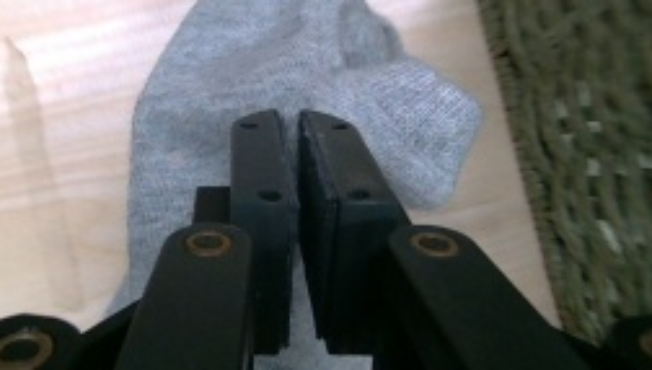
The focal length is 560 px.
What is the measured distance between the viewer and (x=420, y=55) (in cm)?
18.6

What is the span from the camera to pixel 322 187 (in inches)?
3.60

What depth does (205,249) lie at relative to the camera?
0.248 ft

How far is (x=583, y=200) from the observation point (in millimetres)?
160

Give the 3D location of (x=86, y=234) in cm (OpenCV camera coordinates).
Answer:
(-7.6, 1.6, 17.0)

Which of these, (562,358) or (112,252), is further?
(112,252)

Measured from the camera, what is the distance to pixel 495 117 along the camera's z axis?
18.8 cm

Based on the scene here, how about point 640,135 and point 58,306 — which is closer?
point 640,135

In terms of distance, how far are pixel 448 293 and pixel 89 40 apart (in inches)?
5.94

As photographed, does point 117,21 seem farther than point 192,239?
Yes

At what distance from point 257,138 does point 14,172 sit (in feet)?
0.353

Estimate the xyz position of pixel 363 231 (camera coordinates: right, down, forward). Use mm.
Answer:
(5, 7, 85)

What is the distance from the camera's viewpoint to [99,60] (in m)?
0.173

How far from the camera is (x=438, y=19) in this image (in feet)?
0.615

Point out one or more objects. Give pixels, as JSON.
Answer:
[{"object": "grey sock", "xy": [272, 45]}]

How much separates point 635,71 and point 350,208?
82 millimetres

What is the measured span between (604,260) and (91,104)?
155 mm

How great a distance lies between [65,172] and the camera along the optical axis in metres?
0.170
